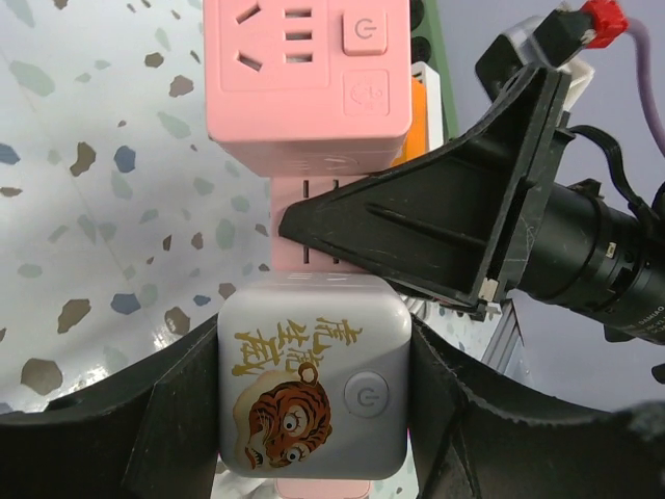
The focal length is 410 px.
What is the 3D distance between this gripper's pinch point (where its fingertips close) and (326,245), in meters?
0.030

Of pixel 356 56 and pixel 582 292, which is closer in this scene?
pixel 356 56

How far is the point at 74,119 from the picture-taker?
21.0cm

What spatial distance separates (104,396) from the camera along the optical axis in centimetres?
7.7

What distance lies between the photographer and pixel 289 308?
11.3cm

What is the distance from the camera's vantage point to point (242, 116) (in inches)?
4.42

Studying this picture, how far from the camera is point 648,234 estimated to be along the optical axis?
0.189m

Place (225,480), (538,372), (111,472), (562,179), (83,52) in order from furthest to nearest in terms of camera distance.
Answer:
(538,372) > (562,179) > (225,480) > (83,52) > (111,472)

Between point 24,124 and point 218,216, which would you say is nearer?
point 24,124

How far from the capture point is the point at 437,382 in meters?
0.093

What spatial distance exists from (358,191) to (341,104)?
2.08 inches

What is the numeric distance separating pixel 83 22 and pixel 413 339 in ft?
0.791

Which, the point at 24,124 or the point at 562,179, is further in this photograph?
the point at 562,179

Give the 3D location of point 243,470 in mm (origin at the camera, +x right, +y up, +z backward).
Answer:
(-27, -61, -114)

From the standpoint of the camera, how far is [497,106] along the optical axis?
165 mm

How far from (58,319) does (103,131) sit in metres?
0.103

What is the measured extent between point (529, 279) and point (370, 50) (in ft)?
0.443

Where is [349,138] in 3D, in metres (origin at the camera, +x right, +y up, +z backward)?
(0.003, 0.032, -0.113)

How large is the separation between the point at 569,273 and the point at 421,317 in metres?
0.292

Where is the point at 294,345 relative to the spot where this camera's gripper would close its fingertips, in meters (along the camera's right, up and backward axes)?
(-0.004, -0.002, 0.035)

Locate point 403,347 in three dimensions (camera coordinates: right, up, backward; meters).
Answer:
(0.018, -0.027, -0.115)

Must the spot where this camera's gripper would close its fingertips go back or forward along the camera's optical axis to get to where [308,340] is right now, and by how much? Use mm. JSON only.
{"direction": "back", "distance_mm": 35}

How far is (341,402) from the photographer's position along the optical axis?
4.47 inches

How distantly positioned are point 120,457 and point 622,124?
630 millimetres

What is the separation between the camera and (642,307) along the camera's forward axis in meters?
0.192

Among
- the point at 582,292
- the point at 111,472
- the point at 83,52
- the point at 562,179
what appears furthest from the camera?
the point at 562,179

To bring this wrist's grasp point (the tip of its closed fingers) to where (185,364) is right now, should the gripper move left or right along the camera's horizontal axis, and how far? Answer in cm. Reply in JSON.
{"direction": "left", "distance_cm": 2.9}
